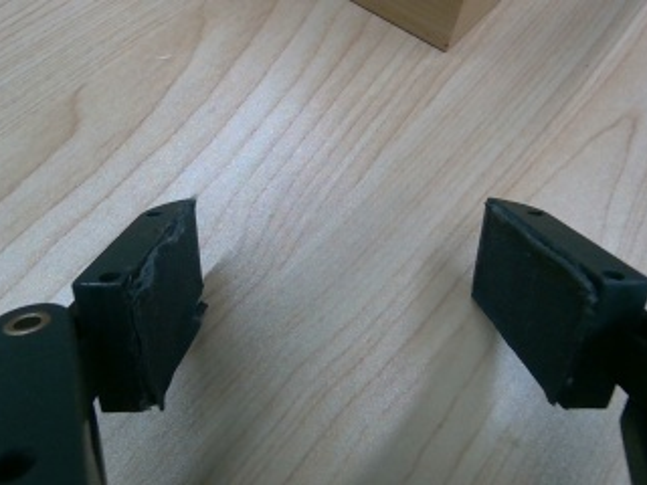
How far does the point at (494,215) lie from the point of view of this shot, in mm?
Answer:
89 millimeters
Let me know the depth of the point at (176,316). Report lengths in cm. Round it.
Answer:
8 centimeters
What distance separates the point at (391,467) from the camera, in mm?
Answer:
89 millimeters
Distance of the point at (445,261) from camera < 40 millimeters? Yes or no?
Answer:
No
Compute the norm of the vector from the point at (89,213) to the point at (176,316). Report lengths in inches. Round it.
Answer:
2 inches
